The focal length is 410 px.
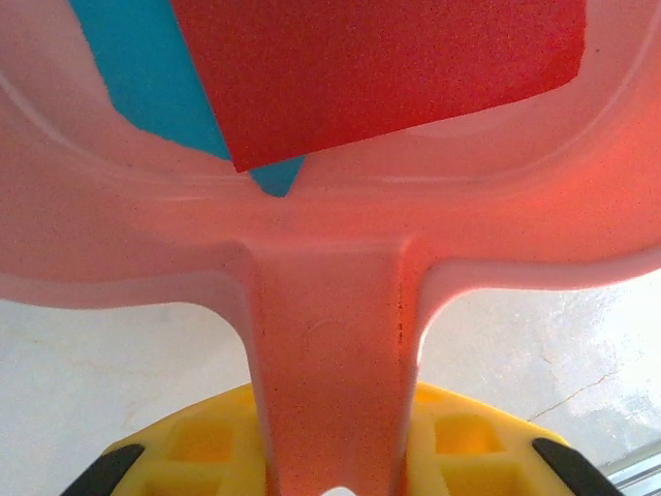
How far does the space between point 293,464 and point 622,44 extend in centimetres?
9.7

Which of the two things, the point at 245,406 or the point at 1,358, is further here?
the point at 1,358

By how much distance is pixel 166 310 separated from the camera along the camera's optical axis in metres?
0.101

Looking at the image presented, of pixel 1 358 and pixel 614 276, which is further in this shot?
pixel 1 358

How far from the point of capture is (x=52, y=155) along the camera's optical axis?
7.5cm

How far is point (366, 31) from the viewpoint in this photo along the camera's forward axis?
6.9 cm

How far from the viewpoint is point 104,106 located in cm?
7.6

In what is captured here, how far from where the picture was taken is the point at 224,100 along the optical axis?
0.073 m

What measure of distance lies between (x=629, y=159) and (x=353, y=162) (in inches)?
1.94

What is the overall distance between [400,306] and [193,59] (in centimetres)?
5.5

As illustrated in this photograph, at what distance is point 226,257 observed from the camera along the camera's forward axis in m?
0.063

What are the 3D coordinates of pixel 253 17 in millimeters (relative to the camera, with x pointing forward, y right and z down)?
(66, -13, -38)

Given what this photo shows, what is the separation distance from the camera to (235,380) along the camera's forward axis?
11.8 cm

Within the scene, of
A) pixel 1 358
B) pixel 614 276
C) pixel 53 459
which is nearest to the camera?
pixel 614 276

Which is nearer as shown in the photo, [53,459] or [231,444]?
[231,444]

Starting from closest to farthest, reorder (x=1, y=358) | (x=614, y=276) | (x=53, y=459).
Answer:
(x=614, y=276) < (x=1, y=358) < (x=53, y=459)

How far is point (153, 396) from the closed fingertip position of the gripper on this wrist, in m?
0.057

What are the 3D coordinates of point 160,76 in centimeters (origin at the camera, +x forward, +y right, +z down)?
(7.3, -3.1, -3.1)

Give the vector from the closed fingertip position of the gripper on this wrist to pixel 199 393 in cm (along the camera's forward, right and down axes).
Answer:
(2.5, -4.0, 0.8)

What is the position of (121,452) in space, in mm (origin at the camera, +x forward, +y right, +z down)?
(64, -33, 33)

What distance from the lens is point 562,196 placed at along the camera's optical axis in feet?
0.239

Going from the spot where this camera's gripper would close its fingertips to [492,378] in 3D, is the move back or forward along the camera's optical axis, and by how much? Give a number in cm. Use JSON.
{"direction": "forward", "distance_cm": 4.5}

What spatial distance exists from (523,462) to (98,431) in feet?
0.381

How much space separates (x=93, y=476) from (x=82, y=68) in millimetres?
68

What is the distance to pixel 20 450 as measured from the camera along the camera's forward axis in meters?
0.118

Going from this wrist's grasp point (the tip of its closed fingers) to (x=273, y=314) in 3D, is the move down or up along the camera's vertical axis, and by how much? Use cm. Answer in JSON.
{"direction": "up", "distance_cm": 2.4}
